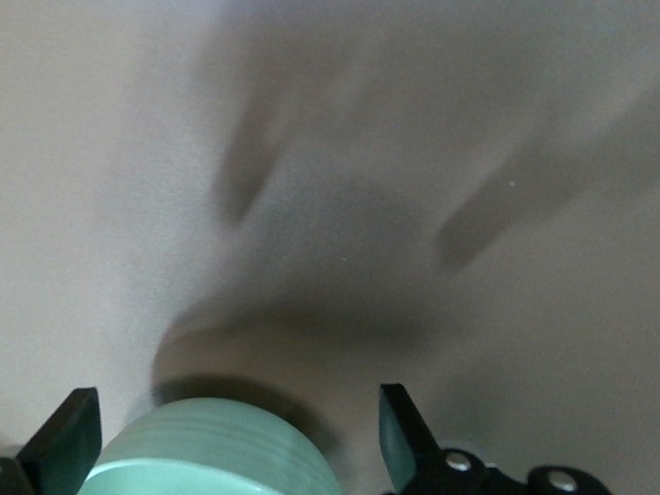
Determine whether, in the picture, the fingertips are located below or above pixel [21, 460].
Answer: above
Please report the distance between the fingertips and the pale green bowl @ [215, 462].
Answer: 29 mm
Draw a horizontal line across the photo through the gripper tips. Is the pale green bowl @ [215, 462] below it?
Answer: yes
